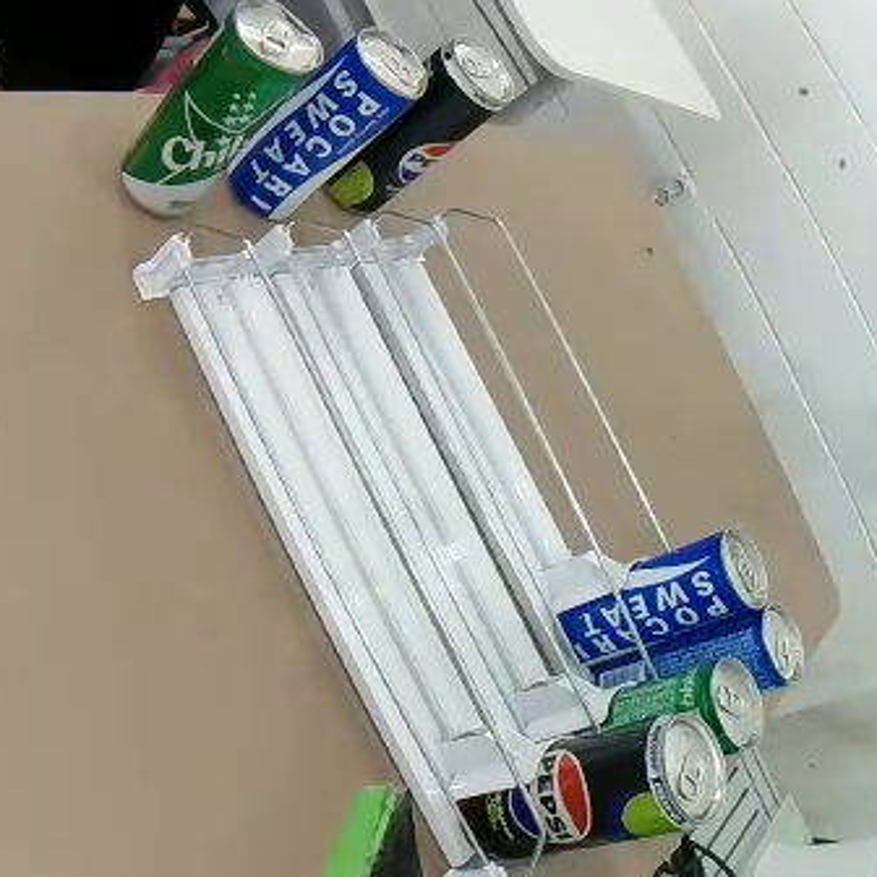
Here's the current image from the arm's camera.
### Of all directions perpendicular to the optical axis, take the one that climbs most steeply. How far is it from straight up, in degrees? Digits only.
38

